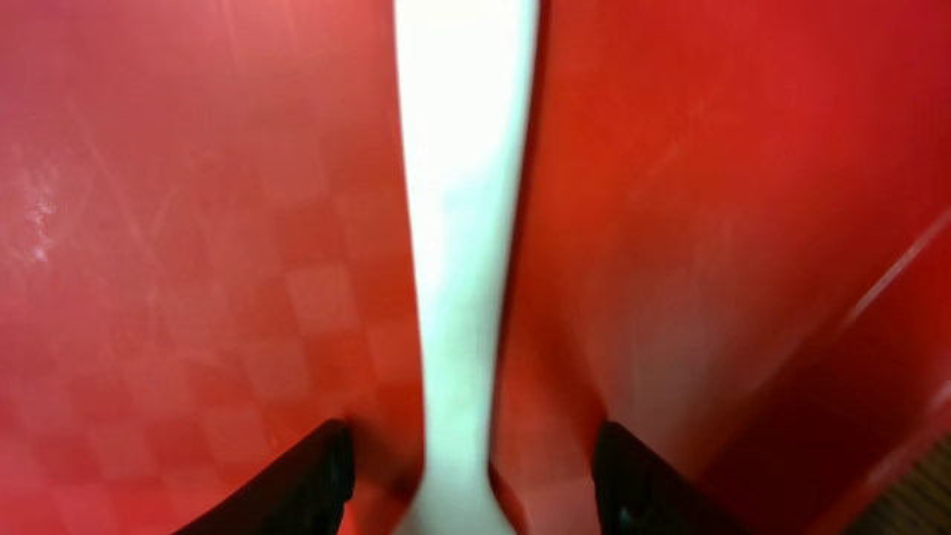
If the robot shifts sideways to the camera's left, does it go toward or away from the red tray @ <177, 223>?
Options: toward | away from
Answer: toward
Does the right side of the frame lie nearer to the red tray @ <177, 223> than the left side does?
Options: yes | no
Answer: no
